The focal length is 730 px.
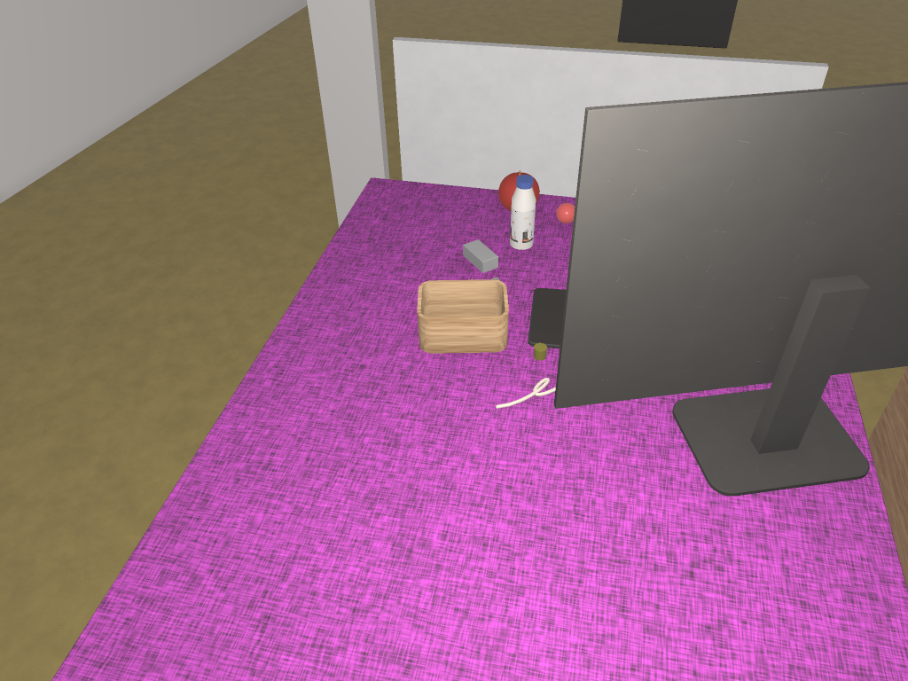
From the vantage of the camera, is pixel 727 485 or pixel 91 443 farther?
pixel 91 443

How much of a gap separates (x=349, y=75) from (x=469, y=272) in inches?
47.63

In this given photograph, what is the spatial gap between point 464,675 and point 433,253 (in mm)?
788

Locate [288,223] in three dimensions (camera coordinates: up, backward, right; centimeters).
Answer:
(43.4, -268.0, -61.1)

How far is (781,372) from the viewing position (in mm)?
892

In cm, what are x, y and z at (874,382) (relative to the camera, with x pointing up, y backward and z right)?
(-11.6, -200.3, 116.2)

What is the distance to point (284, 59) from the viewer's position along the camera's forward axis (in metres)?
3.937

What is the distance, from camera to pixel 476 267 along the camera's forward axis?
51.85 inches

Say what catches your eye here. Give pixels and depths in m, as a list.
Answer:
- monitor [741, 270]: 0.788 m
- bin [463, 304]: 1.201 m

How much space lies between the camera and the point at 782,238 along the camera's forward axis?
2.516ft

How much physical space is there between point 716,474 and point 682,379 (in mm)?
152

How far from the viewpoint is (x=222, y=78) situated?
3.751 meters

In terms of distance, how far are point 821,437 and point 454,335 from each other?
536mm

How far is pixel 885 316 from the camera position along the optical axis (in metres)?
0.869

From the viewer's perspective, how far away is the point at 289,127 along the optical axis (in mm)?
3297

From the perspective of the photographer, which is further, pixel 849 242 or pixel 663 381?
pixel 663 381

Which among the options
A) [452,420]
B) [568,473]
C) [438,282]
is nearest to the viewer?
[568,473]

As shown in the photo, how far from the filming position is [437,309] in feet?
3.963
